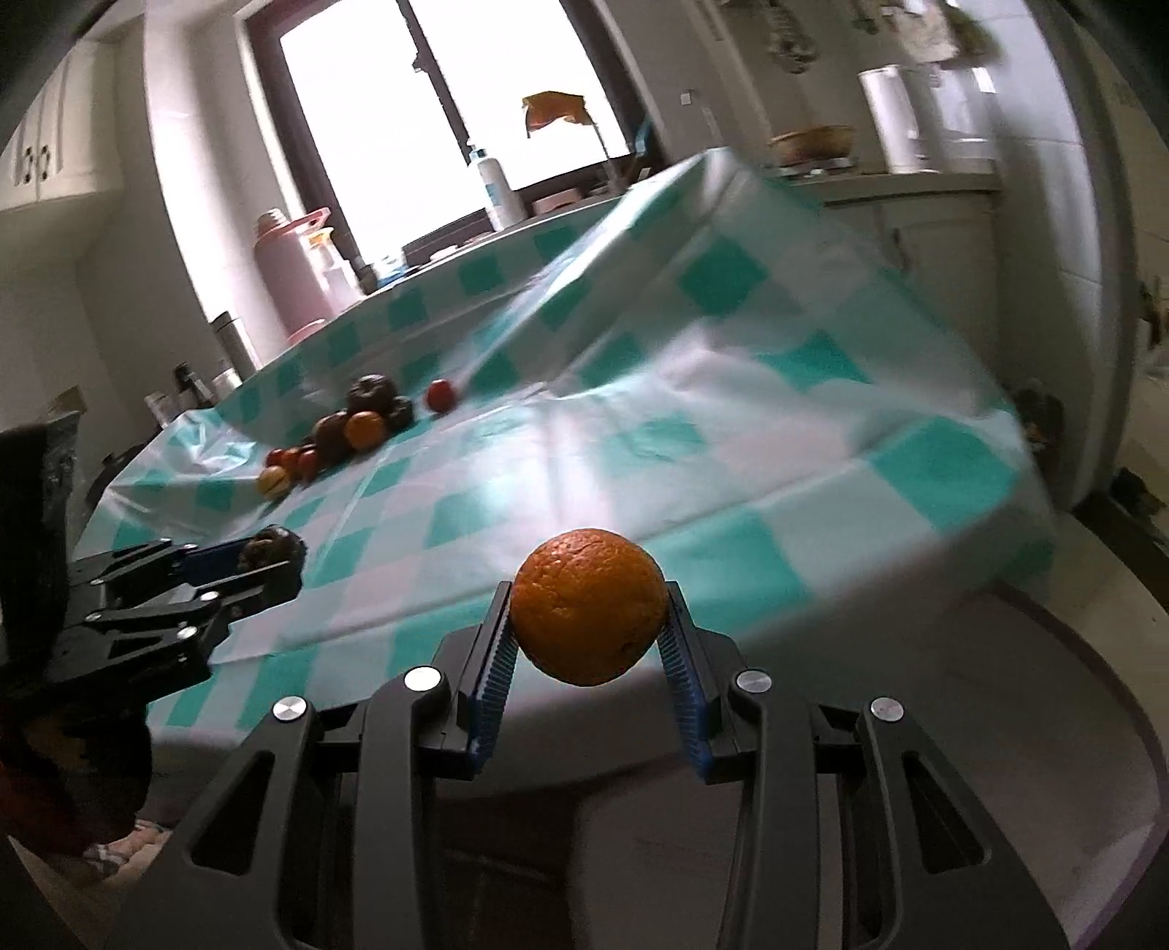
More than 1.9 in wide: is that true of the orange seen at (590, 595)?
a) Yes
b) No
b) No

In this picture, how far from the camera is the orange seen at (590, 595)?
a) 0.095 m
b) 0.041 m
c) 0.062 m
a) 0.095 m

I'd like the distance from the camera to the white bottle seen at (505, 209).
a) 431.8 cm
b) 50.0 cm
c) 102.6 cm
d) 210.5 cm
c) 102.6 cm

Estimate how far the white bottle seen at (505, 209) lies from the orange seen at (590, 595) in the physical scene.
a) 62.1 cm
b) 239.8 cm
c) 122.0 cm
c) 122.0 cm

